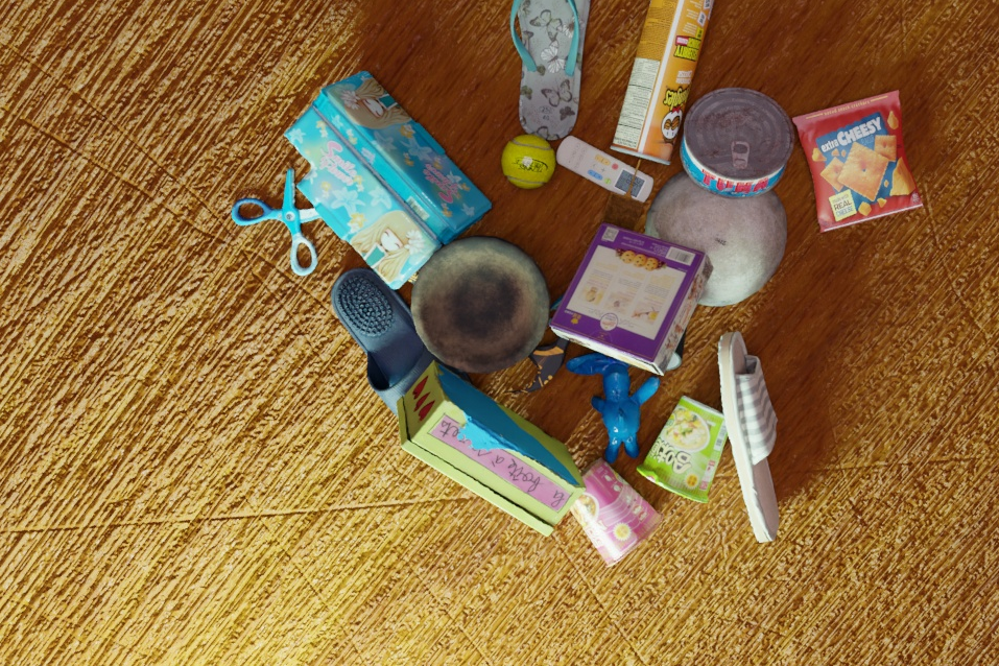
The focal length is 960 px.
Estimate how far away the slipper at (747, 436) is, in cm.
117.8
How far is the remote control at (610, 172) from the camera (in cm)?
118.5
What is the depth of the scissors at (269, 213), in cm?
120.2
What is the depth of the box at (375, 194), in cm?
113.8
